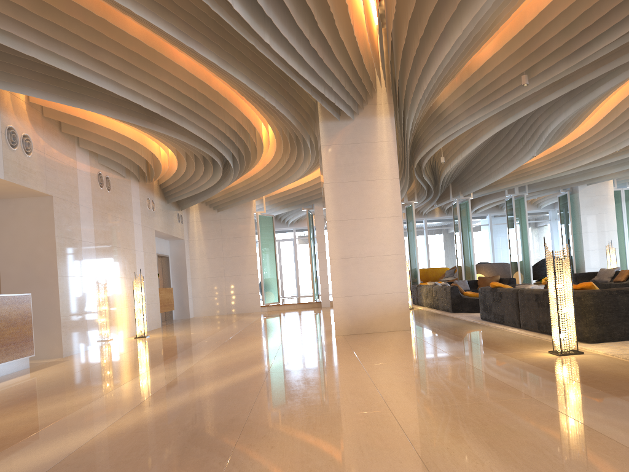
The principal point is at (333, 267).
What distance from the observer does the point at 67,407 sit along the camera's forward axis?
466 centimetres

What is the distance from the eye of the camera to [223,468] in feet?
9.18

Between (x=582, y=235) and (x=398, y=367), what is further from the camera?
(x=582, y=235)

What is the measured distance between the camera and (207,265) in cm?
1860

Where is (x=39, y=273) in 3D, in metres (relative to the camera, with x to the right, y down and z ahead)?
(-4.70, 0.09, 8.71)

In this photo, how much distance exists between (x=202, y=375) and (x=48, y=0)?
4.05 meters

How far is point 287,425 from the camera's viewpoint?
3.54 meters

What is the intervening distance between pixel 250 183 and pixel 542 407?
521 inches

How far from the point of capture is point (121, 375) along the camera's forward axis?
628 cm

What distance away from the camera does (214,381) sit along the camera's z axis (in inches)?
212

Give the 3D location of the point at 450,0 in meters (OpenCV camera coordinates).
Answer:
(1.22, -2.78, 5.69)

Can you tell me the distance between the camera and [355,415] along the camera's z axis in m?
3.66

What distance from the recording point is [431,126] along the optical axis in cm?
1083

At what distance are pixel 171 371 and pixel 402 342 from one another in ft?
9.96

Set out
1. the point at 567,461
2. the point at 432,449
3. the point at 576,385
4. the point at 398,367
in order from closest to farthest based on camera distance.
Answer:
the point at 567,461 → the point at 432,449 → the point at 576,385 → the point at 398,367

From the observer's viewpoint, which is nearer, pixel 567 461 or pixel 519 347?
pixel 567 461

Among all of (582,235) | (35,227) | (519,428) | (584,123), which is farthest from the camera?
(582,235)

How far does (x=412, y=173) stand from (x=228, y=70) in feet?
38.6

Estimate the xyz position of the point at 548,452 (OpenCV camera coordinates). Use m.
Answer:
(1.05, 0.90, 2.66)

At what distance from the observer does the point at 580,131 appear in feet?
42.9

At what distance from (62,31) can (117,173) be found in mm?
6344

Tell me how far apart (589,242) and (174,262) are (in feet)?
46.6

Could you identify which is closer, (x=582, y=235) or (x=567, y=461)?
(x=567, y=461)
